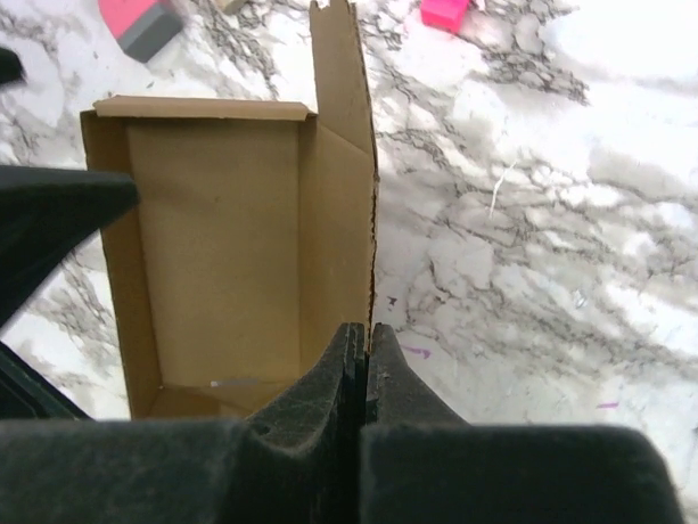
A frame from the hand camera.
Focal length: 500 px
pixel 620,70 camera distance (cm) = 28
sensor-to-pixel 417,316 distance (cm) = 32
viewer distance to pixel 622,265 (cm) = 28
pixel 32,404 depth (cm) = 41
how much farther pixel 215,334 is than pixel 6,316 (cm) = 14
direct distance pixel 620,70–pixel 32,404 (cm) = 49
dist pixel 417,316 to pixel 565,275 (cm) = 9
